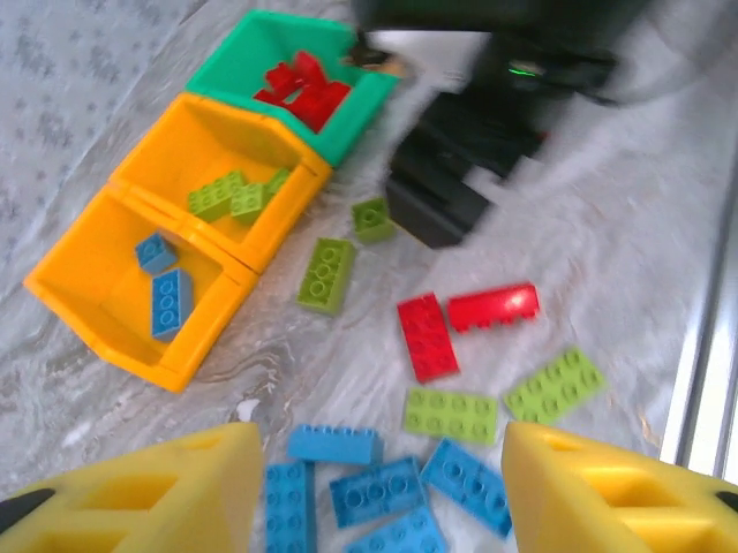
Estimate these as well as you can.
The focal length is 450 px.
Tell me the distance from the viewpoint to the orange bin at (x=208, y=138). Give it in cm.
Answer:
It's 49.4 centimeters away.
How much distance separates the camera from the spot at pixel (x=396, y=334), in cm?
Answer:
36.8 centimeters from the camera.
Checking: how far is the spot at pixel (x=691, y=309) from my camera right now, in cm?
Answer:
Roughly 31.3 centimeters from the viewpoint.
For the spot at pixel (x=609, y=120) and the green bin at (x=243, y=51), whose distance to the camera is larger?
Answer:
Probably the green bin at (x=243, y=51).
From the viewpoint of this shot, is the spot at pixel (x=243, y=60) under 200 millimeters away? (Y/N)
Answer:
N.
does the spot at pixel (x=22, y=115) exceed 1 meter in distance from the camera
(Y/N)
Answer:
N.
